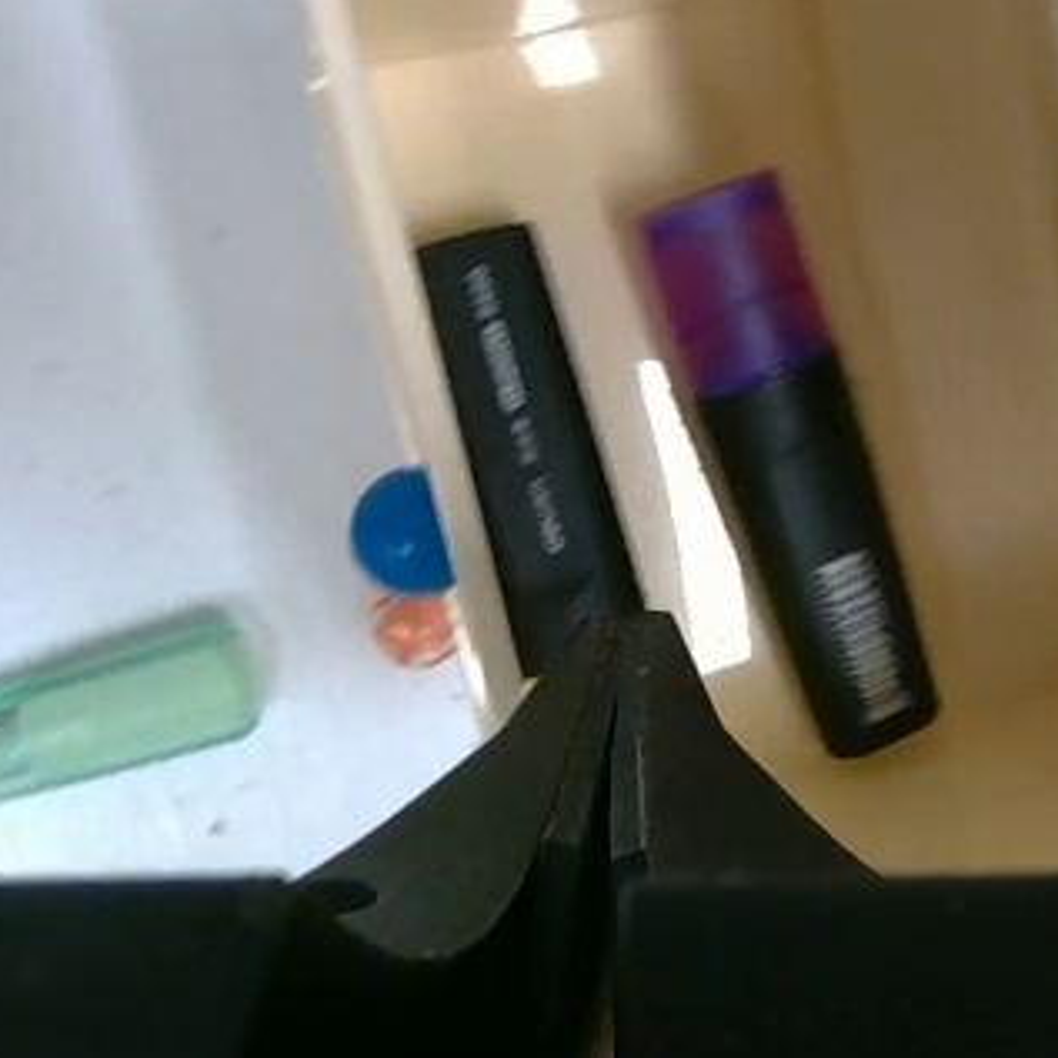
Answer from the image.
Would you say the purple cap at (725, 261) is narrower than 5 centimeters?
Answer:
Yep.
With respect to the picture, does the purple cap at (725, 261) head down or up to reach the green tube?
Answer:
Down.
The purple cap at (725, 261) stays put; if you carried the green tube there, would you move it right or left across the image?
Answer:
Right.
